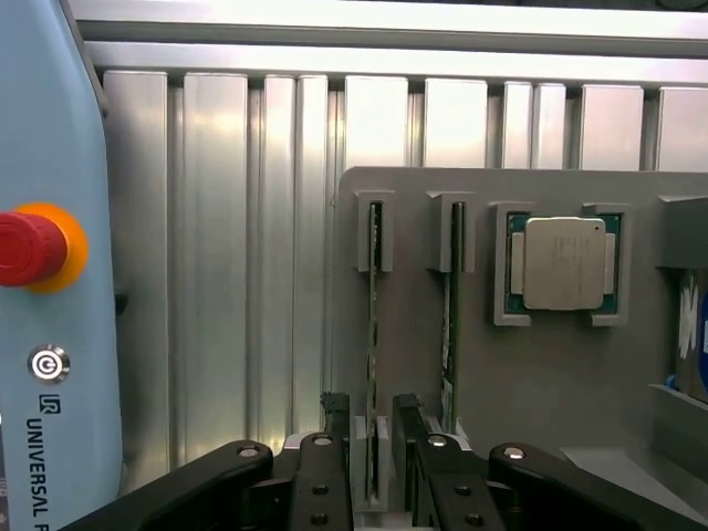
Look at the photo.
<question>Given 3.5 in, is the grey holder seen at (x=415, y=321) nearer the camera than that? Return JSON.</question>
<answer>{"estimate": false}</answer>
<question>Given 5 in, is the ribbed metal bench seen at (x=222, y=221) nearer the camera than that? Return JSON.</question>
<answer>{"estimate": false}</answer>
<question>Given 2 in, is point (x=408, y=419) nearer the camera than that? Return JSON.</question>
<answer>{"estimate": false}</answer>
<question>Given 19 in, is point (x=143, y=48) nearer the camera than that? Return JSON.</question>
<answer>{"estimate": true}</answer>
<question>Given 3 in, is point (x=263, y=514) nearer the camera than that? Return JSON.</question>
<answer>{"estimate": false}</answer>
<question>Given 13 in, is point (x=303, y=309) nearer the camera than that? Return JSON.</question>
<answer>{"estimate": true}</answer>
